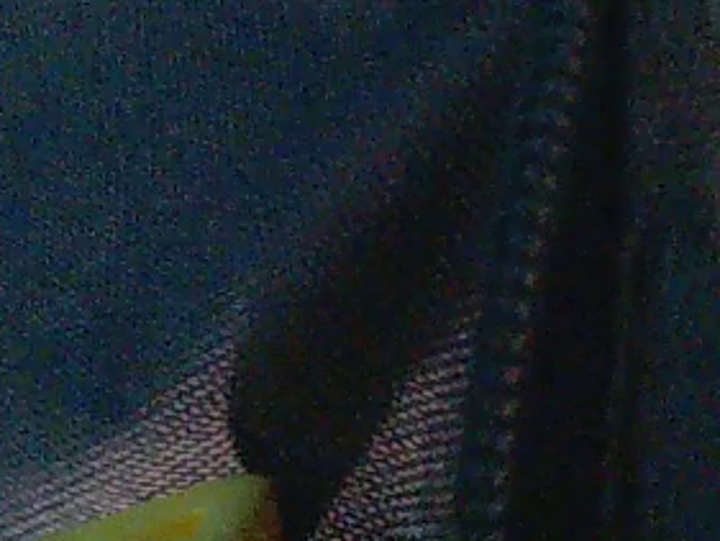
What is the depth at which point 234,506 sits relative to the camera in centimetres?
8.7

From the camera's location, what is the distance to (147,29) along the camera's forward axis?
0.451 ft

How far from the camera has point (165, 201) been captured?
127 millimetres

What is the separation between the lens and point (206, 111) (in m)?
0.129

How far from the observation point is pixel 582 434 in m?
0.068

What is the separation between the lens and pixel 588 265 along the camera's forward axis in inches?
2.77

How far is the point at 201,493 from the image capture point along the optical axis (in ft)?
0.295
